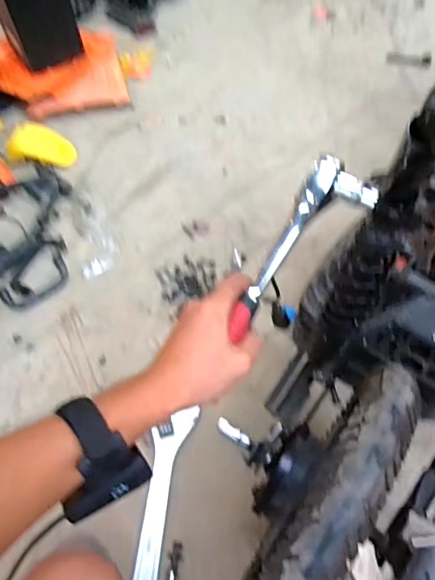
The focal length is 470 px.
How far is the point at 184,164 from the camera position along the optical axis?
1151 mm

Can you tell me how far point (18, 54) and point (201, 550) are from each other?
122.3 centimetres

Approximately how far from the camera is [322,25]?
4.639 ft

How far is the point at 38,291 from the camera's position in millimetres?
969

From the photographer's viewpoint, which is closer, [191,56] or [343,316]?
[343,316]

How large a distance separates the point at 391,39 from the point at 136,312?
1130 millimetres

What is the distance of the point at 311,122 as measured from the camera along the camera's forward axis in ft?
4.01

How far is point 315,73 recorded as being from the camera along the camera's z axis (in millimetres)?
1304

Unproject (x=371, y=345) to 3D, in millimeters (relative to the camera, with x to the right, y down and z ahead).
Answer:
(246, 87, 762)

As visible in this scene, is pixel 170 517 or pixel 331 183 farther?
pixel 170 517

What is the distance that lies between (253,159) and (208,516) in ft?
2.62

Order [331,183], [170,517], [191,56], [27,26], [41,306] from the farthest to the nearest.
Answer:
[191,56] → [27,26] → [41,306] → [170,517] → [331,183]

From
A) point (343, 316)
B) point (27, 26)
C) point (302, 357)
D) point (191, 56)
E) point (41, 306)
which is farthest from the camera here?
point (191, 56)

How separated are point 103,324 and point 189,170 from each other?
17.11 inches

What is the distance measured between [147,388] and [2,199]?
0.89 metres

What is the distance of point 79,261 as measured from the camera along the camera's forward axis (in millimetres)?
1016

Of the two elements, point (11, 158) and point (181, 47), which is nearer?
point (11, 158)

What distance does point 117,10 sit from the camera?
145.4 cm

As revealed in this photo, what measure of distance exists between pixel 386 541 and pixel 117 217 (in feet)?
2.63

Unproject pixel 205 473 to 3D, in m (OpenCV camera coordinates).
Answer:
(-0.020, 0.304, 0.803)

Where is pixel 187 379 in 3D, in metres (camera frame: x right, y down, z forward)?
(-0.023, 0.069, 0.369)

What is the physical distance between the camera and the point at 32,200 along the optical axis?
107.3 cm

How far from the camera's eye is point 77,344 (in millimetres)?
927
